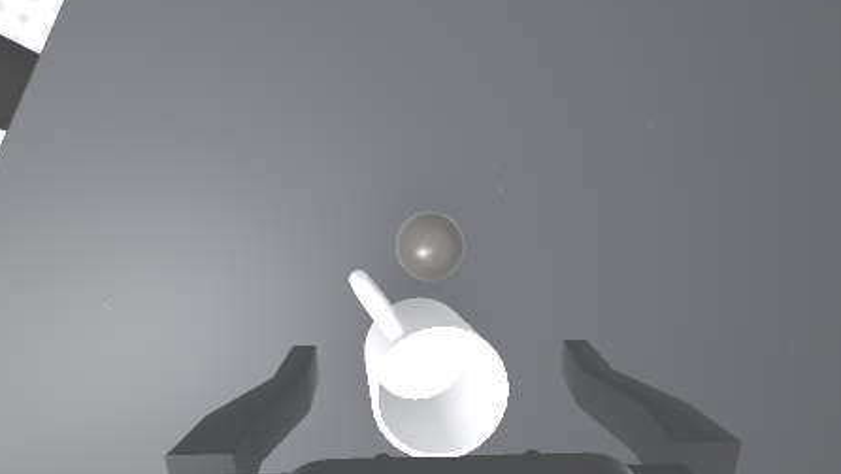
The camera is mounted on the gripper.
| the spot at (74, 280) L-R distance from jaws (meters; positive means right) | -0.205 |
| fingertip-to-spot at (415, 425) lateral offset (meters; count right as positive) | -0.007 |
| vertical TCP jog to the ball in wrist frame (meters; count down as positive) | -0.006 |
